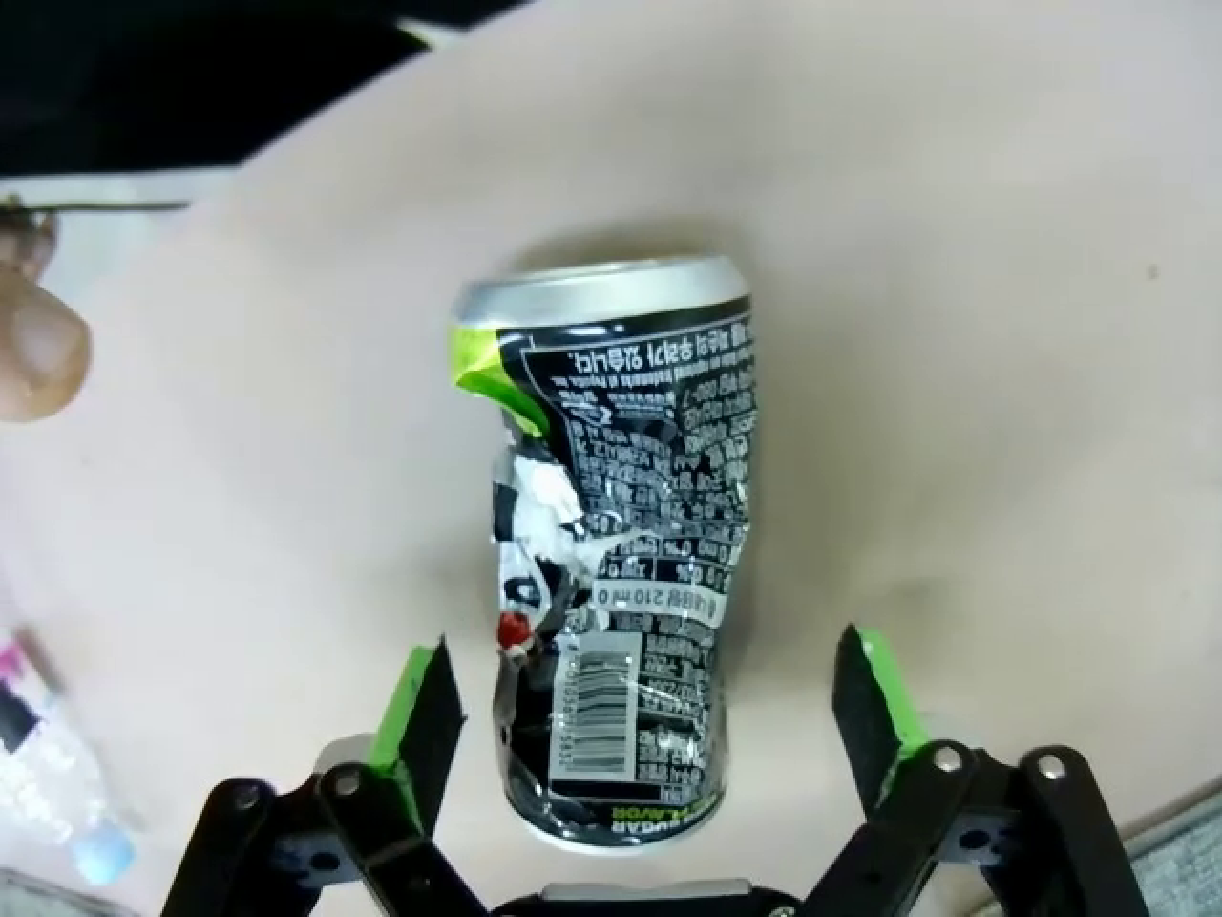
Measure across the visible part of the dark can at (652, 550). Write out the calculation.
Physical size: about 4.4 cm
Edge pixels: (499, 565), (746, 542)
Apparent size = sqrt((746 - 499)^2 + (565 - 542)^2) = 248 px
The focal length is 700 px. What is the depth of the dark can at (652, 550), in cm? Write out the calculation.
Depth = focal length * physical size / apparent size = 700 * 4.4 / 248 = 12.4 cm
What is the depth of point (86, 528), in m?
0.18
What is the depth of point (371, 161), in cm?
13.4
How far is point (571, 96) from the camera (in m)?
0.12
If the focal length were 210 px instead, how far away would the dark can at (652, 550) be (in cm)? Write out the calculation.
Depth = focal length * physical size / apparent size = 210 * 4.4 / 248 = 3.7 cm
